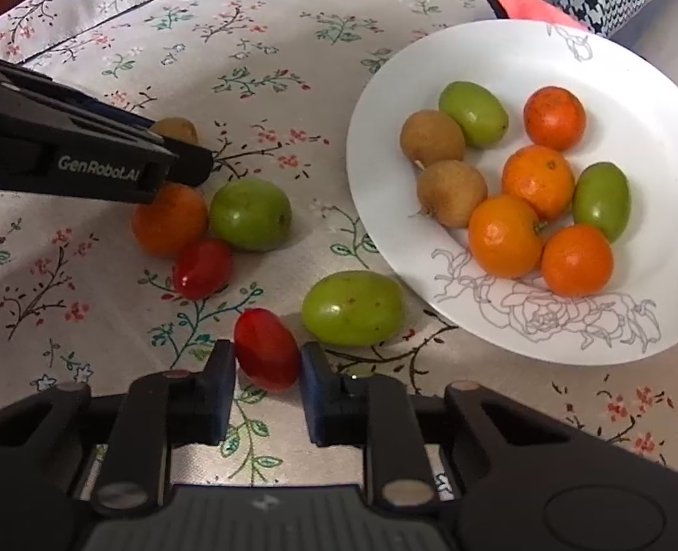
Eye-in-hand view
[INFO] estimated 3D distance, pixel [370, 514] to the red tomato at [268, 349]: 0.086 m
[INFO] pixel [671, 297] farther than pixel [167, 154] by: 0.023 m
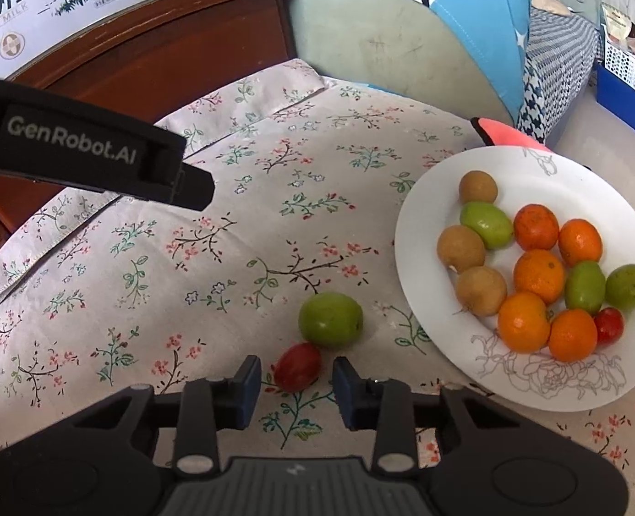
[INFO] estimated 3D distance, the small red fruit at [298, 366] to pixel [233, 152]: 0.243 m
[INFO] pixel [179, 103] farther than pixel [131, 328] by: 0.146 m
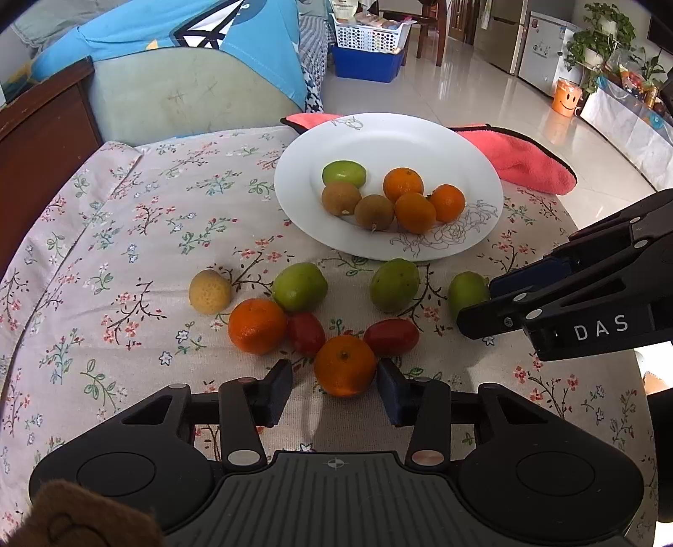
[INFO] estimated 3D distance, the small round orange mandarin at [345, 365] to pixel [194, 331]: 0.102 m
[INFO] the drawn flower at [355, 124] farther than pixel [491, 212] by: 0.074 m
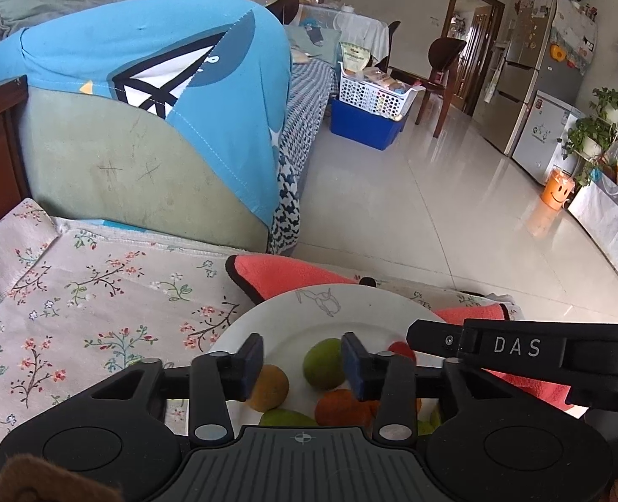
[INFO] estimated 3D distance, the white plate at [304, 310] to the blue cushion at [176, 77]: 0.211 m
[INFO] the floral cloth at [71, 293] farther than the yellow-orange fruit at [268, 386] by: 0.052 m
